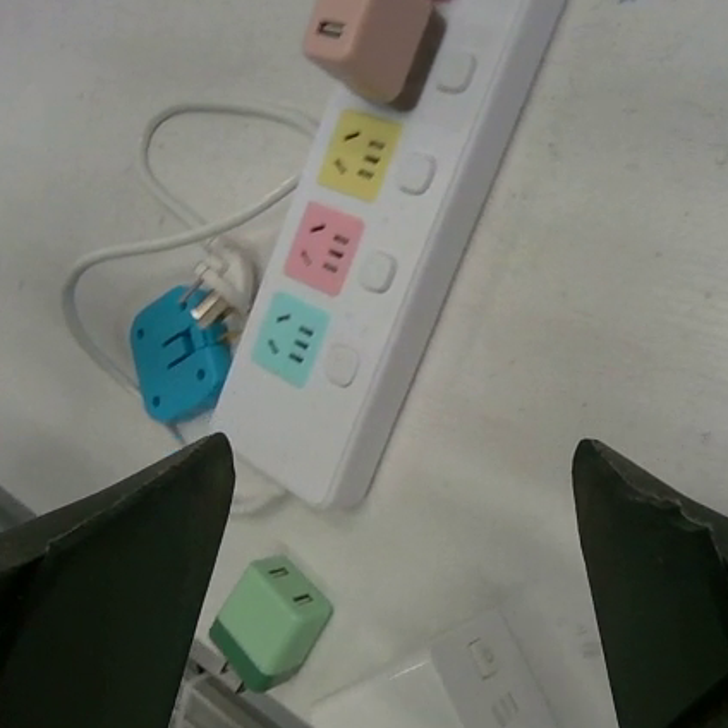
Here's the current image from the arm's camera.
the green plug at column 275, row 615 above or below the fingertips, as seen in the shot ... Below.
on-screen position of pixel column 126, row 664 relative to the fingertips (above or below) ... Below.
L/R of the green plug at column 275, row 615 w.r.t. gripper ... Left.
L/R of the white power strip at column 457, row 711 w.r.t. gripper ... Right.
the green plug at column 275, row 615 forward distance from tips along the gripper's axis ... 2.3 centimetres.
